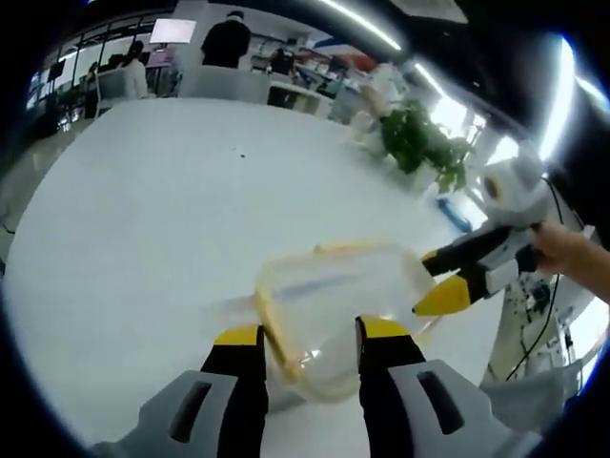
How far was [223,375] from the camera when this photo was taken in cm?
5.4

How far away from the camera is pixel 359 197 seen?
424 millimetres

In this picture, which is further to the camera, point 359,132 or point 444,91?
point 444,91

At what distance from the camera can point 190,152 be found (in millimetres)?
324

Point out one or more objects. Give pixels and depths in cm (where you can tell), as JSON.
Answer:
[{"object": "white table", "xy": [143, 211], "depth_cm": 19.5}, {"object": "clear container", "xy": [334, 306]}]

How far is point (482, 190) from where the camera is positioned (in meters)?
2.938

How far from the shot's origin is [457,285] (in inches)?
4.86

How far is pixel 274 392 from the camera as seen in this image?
0.408ft

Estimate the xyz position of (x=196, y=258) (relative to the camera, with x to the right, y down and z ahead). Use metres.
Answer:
(-0.122, 0.031, 0.190)

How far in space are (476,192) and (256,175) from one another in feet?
14.460

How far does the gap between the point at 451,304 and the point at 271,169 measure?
1.183 ft

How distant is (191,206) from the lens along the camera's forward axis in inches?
9.23

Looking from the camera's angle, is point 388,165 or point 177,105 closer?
point 177,105

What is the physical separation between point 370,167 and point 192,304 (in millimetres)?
618

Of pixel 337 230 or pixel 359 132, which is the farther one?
pixel 359 132

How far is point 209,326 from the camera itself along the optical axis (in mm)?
147

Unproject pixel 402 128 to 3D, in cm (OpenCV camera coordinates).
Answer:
(30.6, -33.6, 56.8)

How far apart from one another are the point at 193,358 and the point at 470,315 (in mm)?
450
